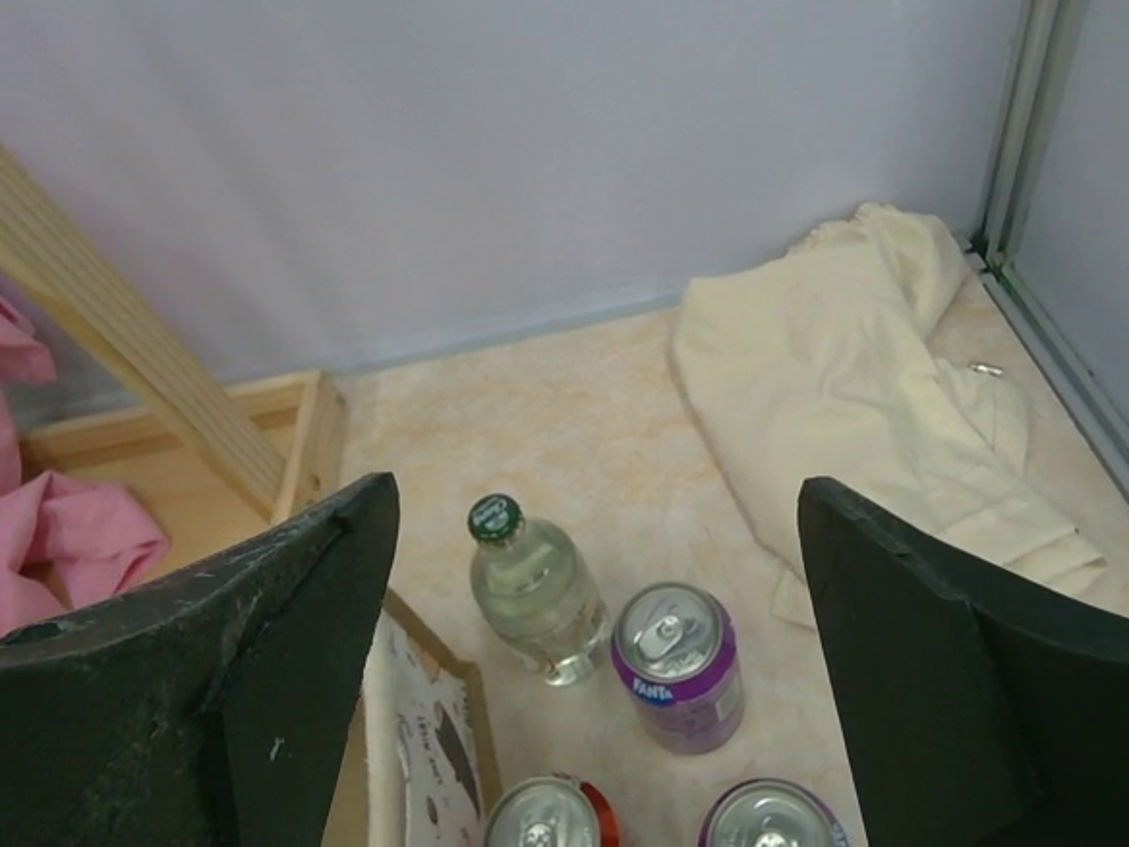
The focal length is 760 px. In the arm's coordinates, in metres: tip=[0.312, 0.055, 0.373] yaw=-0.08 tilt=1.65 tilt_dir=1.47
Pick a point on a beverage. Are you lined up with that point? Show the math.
Beverage: at (534, 590)
Spot straight below the gripper: (717, 828)
Offset right in the picture ~ -0.085 m
Offset up in the picture ~ 0.116 m
Picture right, in the arm's axes = (cos(yaw), sin(yaw)) = (cos(-0.08), sin(-0.08)) = (0.997, -0.080)
Picture up, in the arm's axes = (-sin(yaw), cos(yaw)) = (0.080, 0.997)
Move = offset right * picture right + offset up * picture up = -0.085 * (0.997, -0.080) + 0.116 * (0.080, 0.997) = (-0.075, 0.122) m
New position = tip + move = (0.312, 0.055) + (-0.075, 0.122) = (0.237, 0.177) m
Distance to move = sqrt((-0.075)**2 + 0.122**2) = 0.143 m
Lined up (within 0.02 m)? 0.143 >= 0.02, so no
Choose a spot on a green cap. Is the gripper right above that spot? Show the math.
Green cap: at (495, 517)
Spot straight below the gripper: (717, 828)
Offset right in the picture ~ -0.092 m
Offset up in the picture ~ 0.130 m
Picture right, in the arm's axes = (cos(yaw), sin(yaw)) = (cos(-0.08), sin(-0.08)) = (0.997, -0.080)
Picture up, in the arm's axes = (-sin(yaw), cos(yaw)) = (0.080, 0.997)
Move = offset right * picture right + offset up * picture up = -0.092 * (0.997, -0.080) + 0.130 * (0.080, 0.997) = (-0.081, 0.137) m
New position = tip + move = (0.312, 0.055) + (-0.081, 0.137) = (0.231, 0.192) m
Distance to move = sqrt((-0.081)**2 + 0.137**2) = 0.159 m
Lined up (within 0.02 m)? 0.159 >= 0.02, so no
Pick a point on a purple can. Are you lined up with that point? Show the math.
Purple can: at (671, 642)
Spot straight below the gripper: (717, 828)
Offset right in the picture ~ -0.014 m
Offset up in the picture ~ 0.083 m
Picture right, in the arm's axes = (cos(yaw), sin(yaw)) = (cos(-0.08), sin(-0.08)) = (0.997, -0.080)
Picture up, in the arm's axes = (-sin(yaw), cos(yaw)) = (0.080, 0.997)
Move = offset right * picture right + offset up * picture up = -0.014 * (0.997, -0.080) + 0.083 * (0.080, 0.997) = (-0.007, 0.084) m
New position = tip + move = (0.312, 0.055) + (-0.007, 0.084) = (0.305, 0.139) m
Distance to move = sqrt((-0.007)**2 + 0.084**2) = 0.084 m
Lined up (within 0.02 m)? 0.084 >= 0.02, so no
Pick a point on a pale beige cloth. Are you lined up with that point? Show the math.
Pale beige cloth: at (809, 374)
Spot straight below the gripper: (717, 828)
Offset right in the picture ~ 0.092 m
Offset up in the picture ~ 0.301 m
Picture right, in the arm's axes = (cos(yaw), sin(yaw)) = (cos(-0.08), sin(-0.08)) = (0.997, -0.080)
Picture up, in the arm's axes = (-sin(yaw), cos(yaw)) = (0.080, 0.997)
Move = offset right * picture right + offset up * picture up = 0.092 * (0.997, -0.080) + 0.301 * (0.080, 0.997) = (0.116, 0.293) m
New position = tip + move = (0.312, 0.055) + (0.116, 0.293) = (0.428, 0.348) m
Distance to move = sqrt(0.116**2 + 0.293**2) = 0.315 m
Lined up (within 0.02 m)? 0.315 >= 0.02, so no
